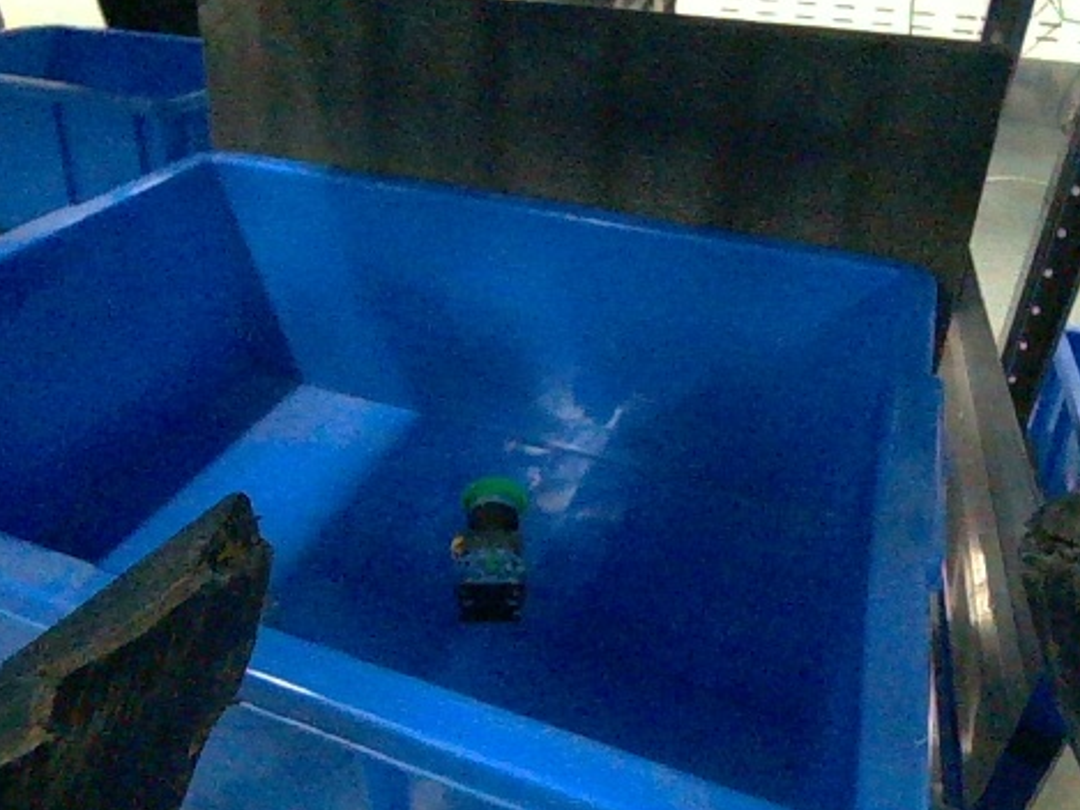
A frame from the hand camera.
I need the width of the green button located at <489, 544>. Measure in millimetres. 37 mm
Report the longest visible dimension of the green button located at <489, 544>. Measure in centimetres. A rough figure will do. 8 cm
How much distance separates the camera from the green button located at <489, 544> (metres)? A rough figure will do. 0.49 m
